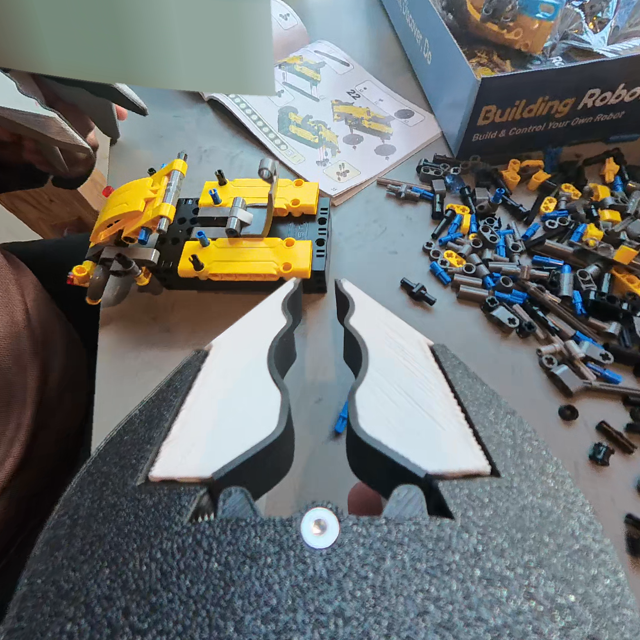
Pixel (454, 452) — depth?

approx. 2.7 inches

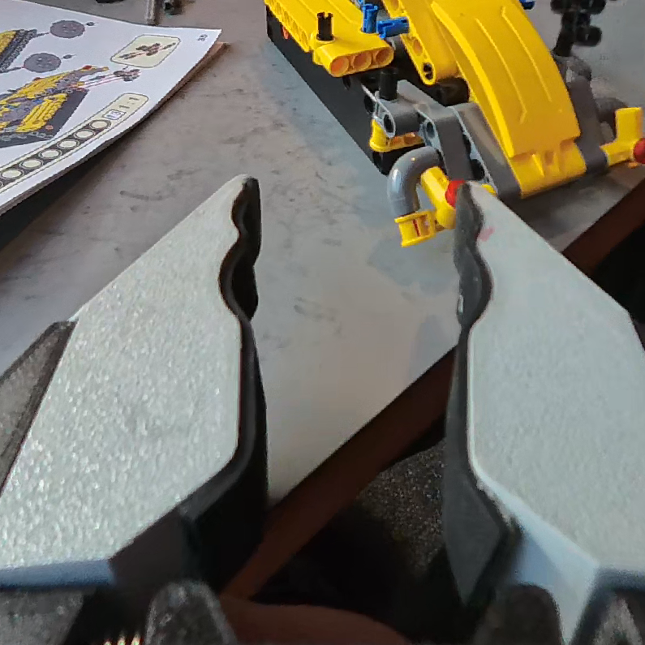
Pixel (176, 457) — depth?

approx. 3.0 inches

